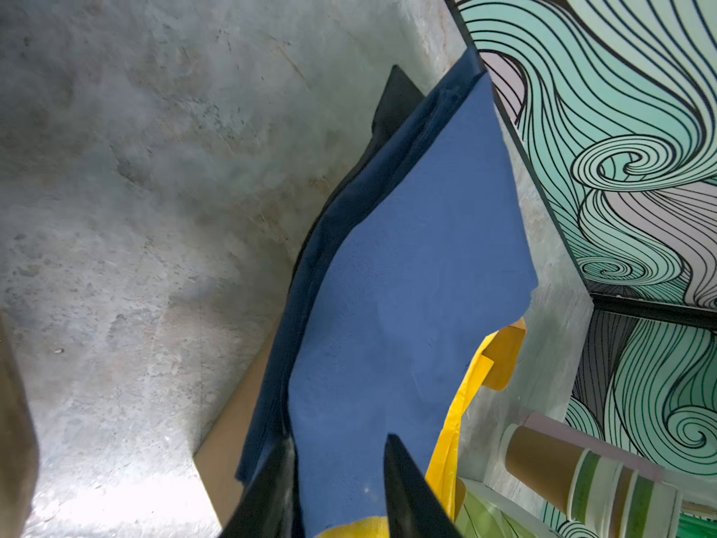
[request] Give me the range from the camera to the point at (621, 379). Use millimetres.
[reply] 717 mm from the camera.
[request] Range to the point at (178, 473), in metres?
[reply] 0.151 m, roughly.
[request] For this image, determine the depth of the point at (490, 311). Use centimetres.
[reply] Estimated at 24.2 cm.
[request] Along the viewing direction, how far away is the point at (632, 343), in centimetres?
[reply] 72.7 cm or so.
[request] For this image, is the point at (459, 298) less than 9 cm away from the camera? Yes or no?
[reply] no
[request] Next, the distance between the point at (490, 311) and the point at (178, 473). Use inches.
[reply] I get 9.0 in.
